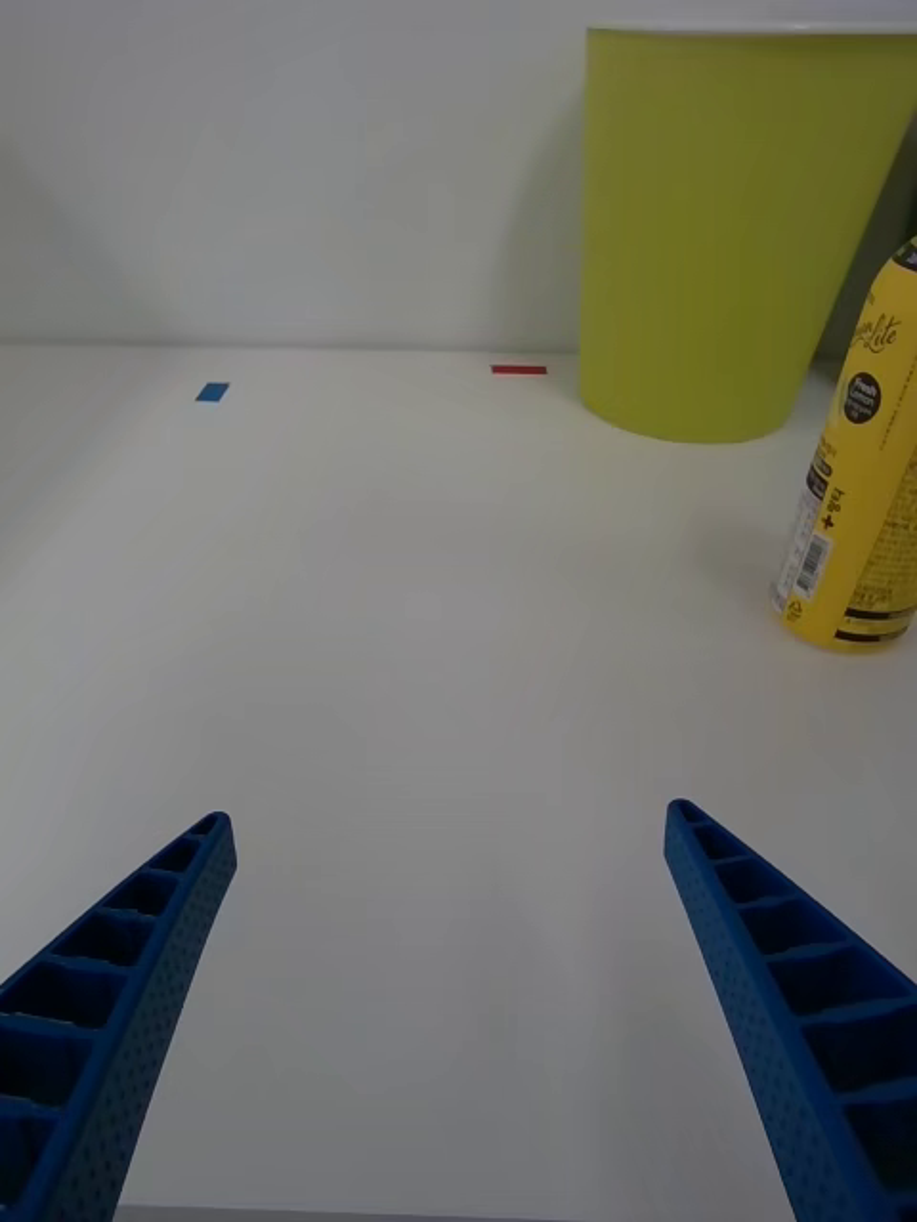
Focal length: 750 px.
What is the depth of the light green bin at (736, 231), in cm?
42.6
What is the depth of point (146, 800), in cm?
28.3
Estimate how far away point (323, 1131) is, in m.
0.199
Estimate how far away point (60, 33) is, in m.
0.523
